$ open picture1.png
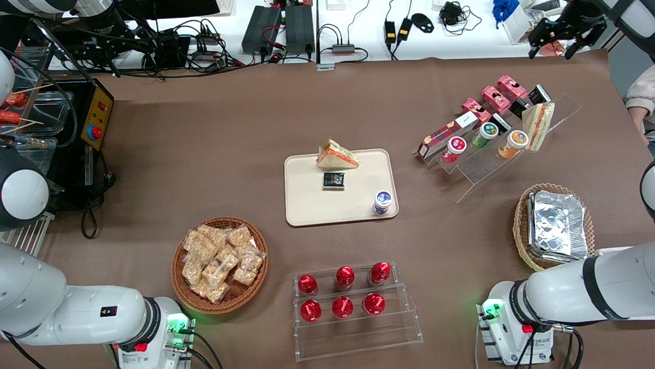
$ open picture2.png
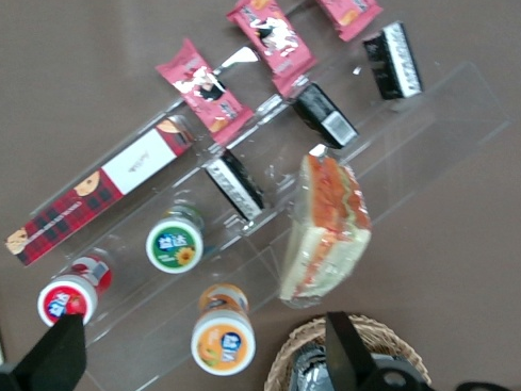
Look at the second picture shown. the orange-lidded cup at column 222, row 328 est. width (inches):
2.1
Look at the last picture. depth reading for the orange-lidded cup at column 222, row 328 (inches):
13.9
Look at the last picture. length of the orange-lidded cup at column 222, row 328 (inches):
3.6
